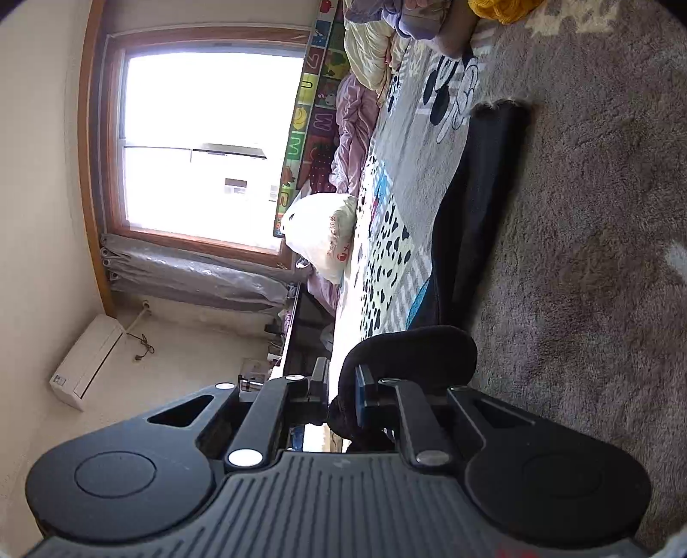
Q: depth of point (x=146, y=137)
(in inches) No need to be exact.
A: It's about 67 inches away.
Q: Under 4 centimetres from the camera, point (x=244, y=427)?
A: no
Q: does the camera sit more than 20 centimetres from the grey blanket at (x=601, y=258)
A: no
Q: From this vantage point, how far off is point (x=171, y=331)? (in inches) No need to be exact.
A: Looks like 94 inches.
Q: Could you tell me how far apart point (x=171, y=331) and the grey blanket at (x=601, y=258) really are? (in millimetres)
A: My estimate is 2757 millimetres.
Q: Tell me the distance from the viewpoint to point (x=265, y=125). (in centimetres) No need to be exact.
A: About 169 centimetres from the camera.
